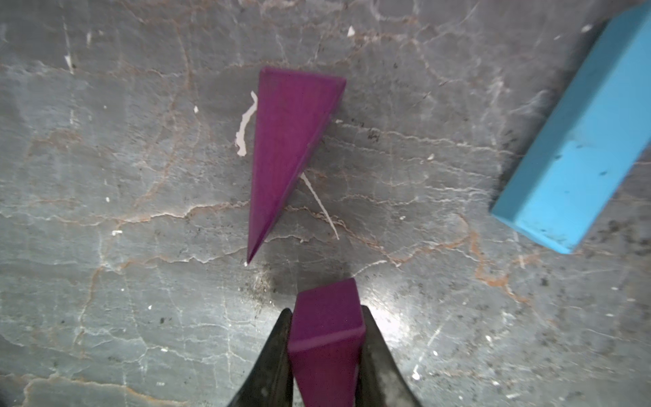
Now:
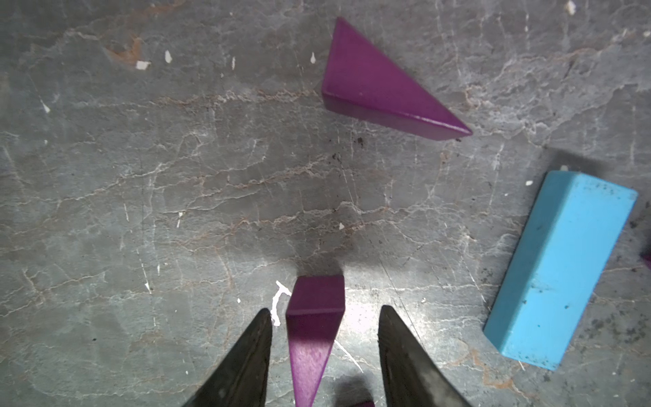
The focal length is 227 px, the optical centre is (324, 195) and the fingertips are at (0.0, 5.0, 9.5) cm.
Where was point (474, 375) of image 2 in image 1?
[467, 265]
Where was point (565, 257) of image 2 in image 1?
[617, 107]
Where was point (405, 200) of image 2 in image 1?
[439, 16]
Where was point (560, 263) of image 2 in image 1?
[610, 113]
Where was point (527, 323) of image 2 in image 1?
[554, 188]
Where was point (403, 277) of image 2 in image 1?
[414, 121]
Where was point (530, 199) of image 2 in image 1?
[582, 50]
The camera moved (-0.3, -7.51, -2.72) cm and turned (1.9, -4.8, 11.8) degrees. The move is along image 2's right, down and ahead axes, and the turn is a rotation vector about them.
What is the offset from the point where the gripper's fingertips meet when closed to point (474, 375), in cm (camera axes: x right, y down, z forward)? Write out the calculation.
Same point in image 1: (467, 265)
Lens distortion: small
Without the rotation = (467, 265) rotated by (-1.9, 4.8, -11.8) degrees = (510, 243)
Disparity in y = 243 − 375 = -132 px
Pixels from centre = 243 − 195 = 48 px
Depth = (focal length × move down − pixels from centre × move ahead) ÷ disparity = (227 × (-7.51) − 48 × (-2.72)) ÷ (-132) = (-1704.77 − (-130.56)) ÷ (-132) = -1574.21 ÷ (-132) = 11.9 cm
Right of the camera ≈ 7.9 cm
Down from the camera ≈ 8.9 cm
Offset = (right, down, depth) − fingertips = (7.9, 8.9, 11.9) − (0.0, 5.0, 9.5) = (7.9, 3.9, 2.4) cm
If I closed now, would that point be between the fingertips? no
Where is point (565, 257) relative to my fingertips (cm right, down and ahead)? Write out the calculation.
Same point in image 1: (617, 107)
Lens distortion: small
Without the rotation = (617, 107) rotated by (-1.9, 4.8, -11.8) degrees = (640, 40)
Disparity in y = 40 − 257 = -217 px
Pixels from centre = 40 − 195 = -155 px
Depth = (focal length × move down − pixels from centre × move ahead) ÷ disparity = (227 × (-7.51) − (-155) × (-2.72)) ÷ (-217) = (-1704.77 − 421.6) ÷ (-217) = -2126.37 ÷ (-217) = 9.8 cm
Right of the camera = (x − centre x) × depth ÷ focal length = (565 − 324) × 9.8 ÷ 227 = 10.4 cm
Down from the camera = (y − centre y) × depth ÷ focal length = (257 − 195) × 9.8 ÷ 227 = 2.7 cm
Offset = (right, down, depth) − fingertips = (10.4, 2.7, 9.8) − (0.0, 5.0, 9.5) = (10.4, -2.3, 0.3) cm
If I closed now, would that point be between the fingertips? no
